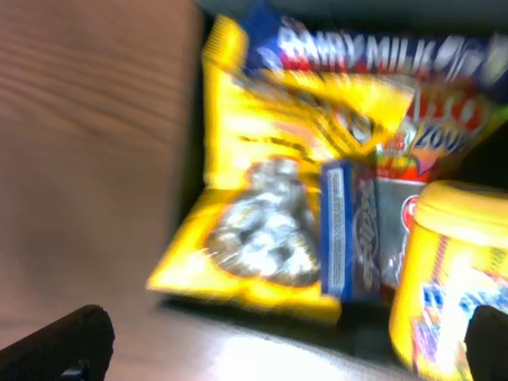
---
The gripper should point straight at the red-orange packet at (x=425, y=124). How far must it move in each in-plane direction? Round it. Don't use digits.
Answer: Right eight centimetres and up two centimetres
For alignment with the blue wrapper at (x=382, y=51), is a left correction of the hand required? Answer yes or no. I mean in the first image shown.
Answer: No
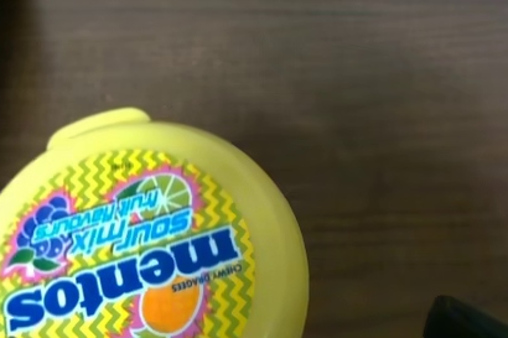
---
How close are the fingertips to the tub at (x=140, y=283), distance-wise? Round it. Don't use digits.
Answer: Four centimetres
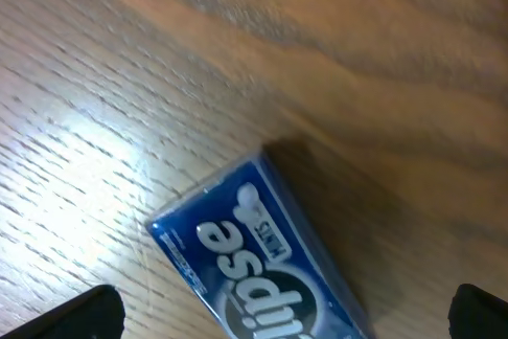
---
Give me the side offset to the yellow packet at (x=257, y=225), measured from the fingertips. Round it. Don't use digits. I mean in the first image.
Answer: Left two centimetres
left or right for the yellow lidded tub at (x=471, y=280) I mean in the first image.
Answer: Right
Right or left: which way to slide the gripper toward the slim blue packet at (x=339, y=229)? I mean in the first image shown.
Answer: Right
